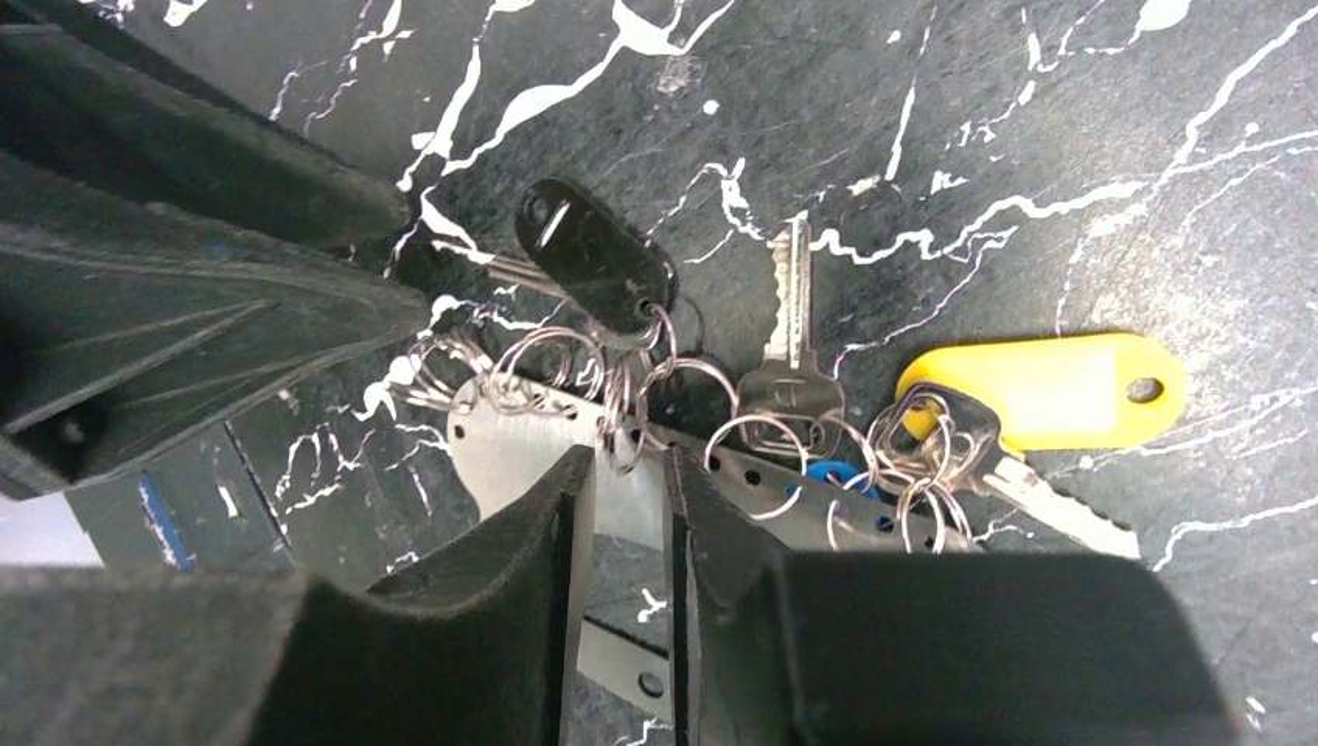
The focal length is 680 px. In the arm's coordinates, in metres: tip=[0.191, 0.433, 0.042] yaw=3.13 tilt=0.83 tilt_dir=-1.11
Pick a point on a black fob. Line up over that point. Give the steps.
Black fob: at (599, 257)
Where the gripper would land: (657, 442)
Gap right in the picture ≈ -0.016 m
Gap up in the picture ≈ 0.044 m
Picture right, in the arm's axes = (cos(yaw), sin(yaw)) = (cos(3.13), sin(3.13)) = (-1.000, 0.012)
Picture up, in the arm's axes = (-sin(yaw), cos(yaw)) = (-0.012, -1.000)
Move = gap right * picture right + gap up * picture up = -0.016 * (-1.000, 0.012) + 0.044 * (-0.012, -1.000) = (0.015, -0.044) m
Target = tip + move = (0.191, 0.433) + (0.015, -0.044) = (0.206, 0.389) m
Distance to move = sqrt(0.015^2 + (-0.044)^2) = 0.046 m
Lined up before moving (within 0.02 m)? 0.046 >= 0.02, so no
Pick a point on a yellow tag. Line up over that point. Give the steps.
Yellow tag: at (1057, 390)
Where the gripper would land: (657, 442)
Gap right in the picture ≈ 0.084 m
Gap up in the picture ≈ 0.018 m
Picture right, in the arm's axes = (cos(yaw), sin(yaw)) = (cos(3.13), sin(3.13)) = (-1.000, 0.012)
Picture up, in the arm's axes = (-sin(yaw), cos(yaw)) = (-0.012, -1.000)
Move = gap right * picture right + gap up * picture up = 0.084 * (-1.000, 0.012) + 0.018 * (-0.012, -1.000) = (-0.084, -0.017) m
Target = tip + move = (0.191, 0.433) + (-0.084, -0.017) = (0.107, 0.416) m
Distance to move = sqrt((-0.084)^2 + (-0.017)^2) = 0.086 m
Lined up before moving (within 0.02 m)? 0.086 >= 0.02, so no
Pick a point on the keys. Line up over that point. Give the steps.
Keys: at (790, 358)
Where the gripper would land: (657, 442)
Gap right in the picture ≈ 0.031 m
Gap up in the picture ≈ 0.021 m
Picture right, in the arm's axes = (cos(yaw), sin(yaw)) = (cos(3.13), sin(3.13)) = (-1.000, 0.012)
Picture up, in the arm's axes = (-sin(yaw), cos(yaw)) = (-0.012, -1.000)
Move = gap right * picture right + gap up * picture up = 0.031 * (-1.000, 0.012) + 0.021 * (-0.012, -1.000) = (-0.031, -0.021) m
Target = tip + move = (0.191, 0.433) + (-0.031, -0.021) = (0.160, 0.412) m
Distance to move = sqrt((-0.031)^2 + (-0.021)^2) = 0.037 m
Lined up before moving (within 0.02 m)? 0.037 >= 0.02, so no
